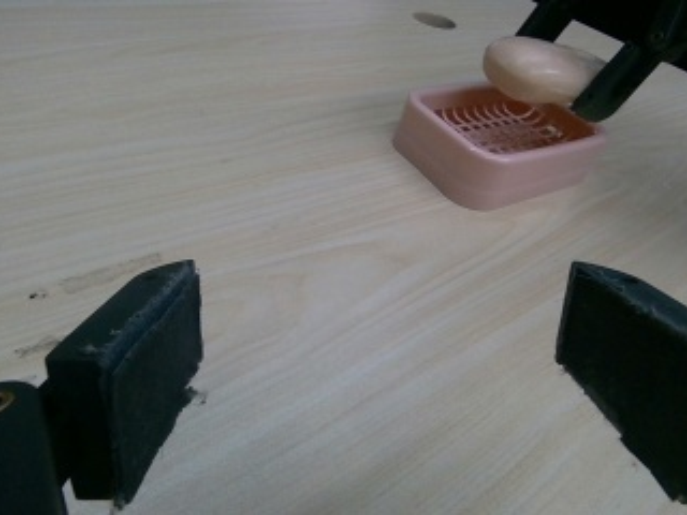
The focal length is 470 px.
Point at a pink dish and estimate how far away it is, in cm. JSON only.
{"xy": [505, 172], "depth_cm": 25.7}
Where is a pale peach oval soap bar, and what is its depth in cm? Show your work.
Position in the image: (539, 69)
Edge pixels: (483, 58), (587, 84)
Apparent size = sqrt((587 - 483)^2 + (84 - 58)^2) = 107 px
Physical size ≈ 5.7 cm
Depth = focal length * physical size / apparent size = 470 * 5.7 / 107 = 25.0 cm
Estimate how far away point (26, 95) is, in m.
0.272
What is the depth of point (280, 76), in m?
0.346
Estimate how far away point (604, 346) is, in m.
0.087
